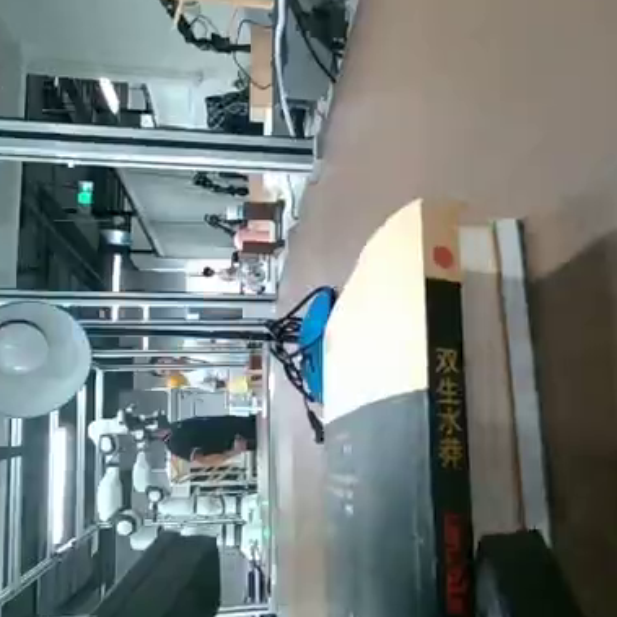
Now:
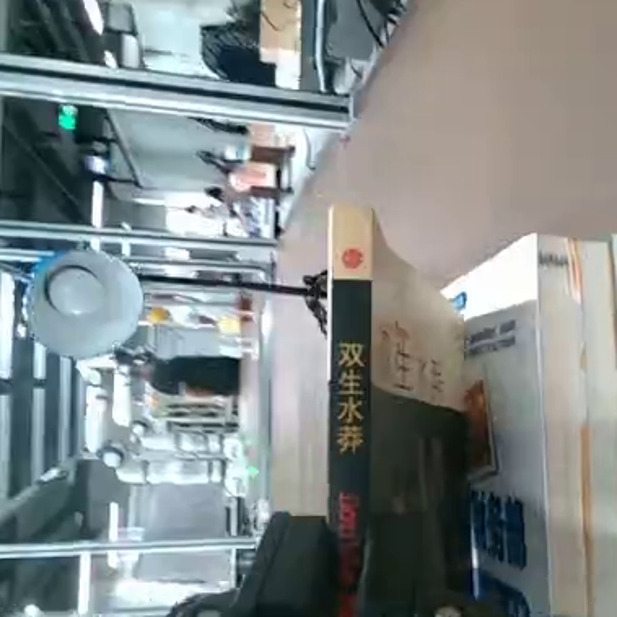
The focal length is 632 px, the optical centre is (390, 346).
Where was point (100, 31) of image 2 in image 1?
[115, 111]
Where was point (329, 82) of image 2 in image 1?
[299, 127]
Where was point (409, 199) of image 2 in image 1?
[357, 229]
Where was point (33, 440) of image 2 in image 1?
[51, 513]
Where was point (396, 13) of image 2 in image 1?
[340, 47]
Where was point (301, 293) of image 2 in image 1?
[267, 339]
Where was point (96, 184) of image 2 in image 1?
[117, 256]
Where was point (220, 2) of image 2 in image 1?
[224, 75]
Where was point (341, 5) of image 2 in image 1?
[291, 47]
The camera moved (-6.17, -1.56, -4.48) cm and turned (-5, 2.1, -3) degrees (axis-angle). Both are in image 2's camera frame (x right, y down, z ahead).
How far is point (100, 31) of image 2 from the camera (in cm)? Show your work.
In image 1: (115, 111)
Lens distortion: small
Without the rotation = (115, 111) rotated by (5, -2.1, 3) degrees = (91, 26)
Shift in x = 91 - 100 = -9 px, too small to triangulate
Depth by eye ≈ 587.5 cm
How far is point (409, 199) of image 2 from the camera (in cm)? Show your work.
In image 1: (357, 229)
Lens distortion: small
Without the rotation = (357, 229) rotated by (5, -2.1, 3) degrees = (341, 168)
Shift in x = 341 - 409 = -68 px
Pixels from centre = 341 - 390 = -49 px
Depth = (focal length × move right - pixels from centre × move ahead) / shift = (632 × (-6.17) - (-49) × (-4.48)) / (-68) = (-3899.44 - 219.52) / (-68) = -4118.96 / (-68) = 60.6 cm
